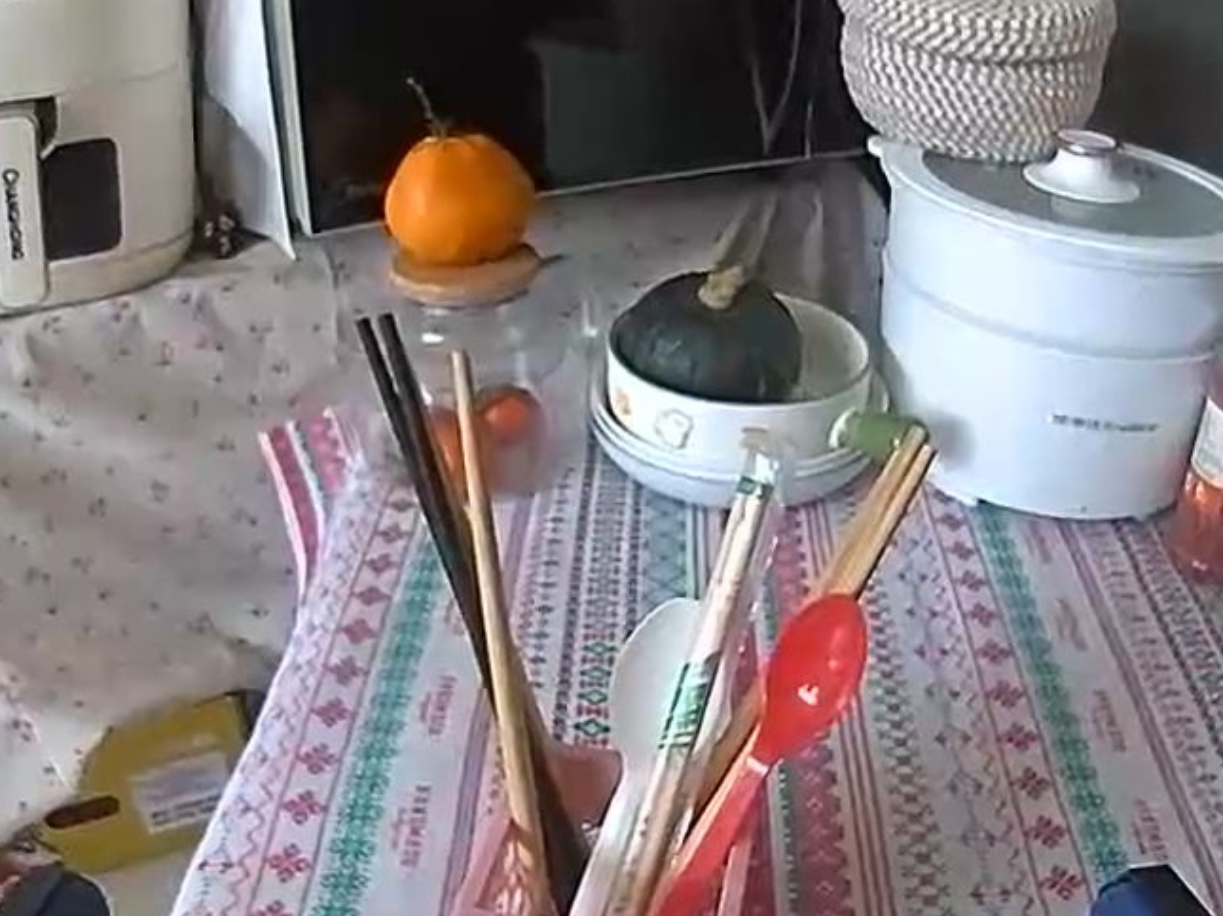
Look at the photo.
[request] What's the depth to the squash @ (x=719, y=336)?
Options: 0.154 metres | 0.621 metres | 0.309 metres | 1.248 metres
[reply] 0.621 metres
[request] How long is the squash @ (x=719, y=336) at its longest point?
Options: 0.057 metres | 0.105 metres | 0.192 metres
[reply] 0.105 metres
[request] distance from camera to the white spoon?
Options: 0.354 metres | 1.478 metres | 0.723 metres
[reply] 0.354 metres
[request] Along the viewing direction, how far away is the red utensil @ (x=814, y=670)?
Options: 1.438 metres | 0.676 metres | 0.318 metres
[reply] 0.318 metres
